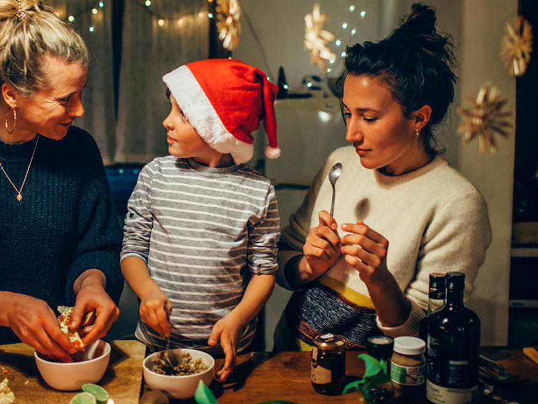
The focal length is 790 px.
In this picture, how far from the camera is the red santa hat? 1.52 metres
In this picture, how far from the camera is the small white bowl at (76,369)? 1.31 metres
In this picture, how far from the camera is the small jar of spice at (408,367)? 1.30 metres
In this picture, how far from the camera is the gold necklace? 1.59 metres
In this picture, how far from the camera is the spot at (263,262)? 1.54 metres
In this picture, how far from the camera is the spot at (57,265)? 1.64 metres
